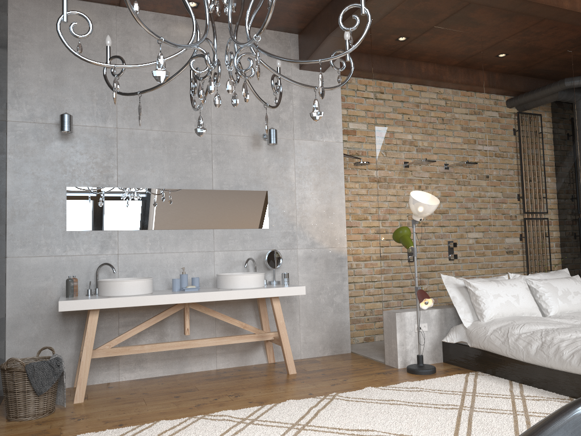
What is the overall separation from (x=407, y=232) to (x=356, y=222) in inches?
51.4

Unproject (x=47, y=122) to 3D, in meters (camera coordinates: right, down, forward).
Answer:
(-2.08, -0.82, 4.30)

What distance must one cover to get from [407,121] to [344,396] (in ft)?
8.96

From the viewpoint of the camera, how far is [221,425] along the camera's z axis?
313cm

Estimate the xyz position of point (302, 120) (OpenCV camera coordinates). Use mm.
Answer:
(121, -1016, 5253)

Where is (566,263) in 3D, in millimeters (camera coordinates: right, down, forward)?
(3145, 514, 5733)

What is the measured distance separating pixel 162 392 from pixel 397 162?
2.97 m

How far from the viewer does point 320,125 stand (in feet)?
17.5

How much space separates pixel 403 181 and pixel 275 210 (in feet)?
4.26

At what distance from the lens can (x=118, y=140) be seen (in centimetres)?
451

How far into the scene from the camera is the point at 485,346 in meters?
4.18

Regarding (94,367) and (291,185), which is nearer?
(94,367)

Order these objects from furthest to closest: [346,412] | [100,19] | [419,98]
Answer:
[419,98] > [100,19] > [346,412]

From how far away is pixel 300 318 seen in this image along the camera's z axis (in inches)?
200

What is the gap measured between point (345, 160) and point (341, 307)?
5.69 ft

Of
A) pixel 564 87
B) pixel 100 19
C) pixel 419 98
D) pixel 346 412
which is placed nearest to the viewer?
pixel 346 412

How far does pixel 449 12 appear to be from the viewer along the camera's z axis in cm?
493

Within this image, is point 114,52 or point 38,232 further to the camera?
point 114,52

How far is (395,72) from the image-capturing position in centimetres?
499

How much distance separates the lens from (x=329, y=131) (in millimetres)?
5371

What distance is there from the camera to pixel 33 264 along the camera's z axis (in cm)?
417

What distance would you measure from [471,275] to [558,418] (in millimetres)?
3842

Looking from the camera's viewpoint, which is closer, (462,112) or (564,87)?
(462,112)
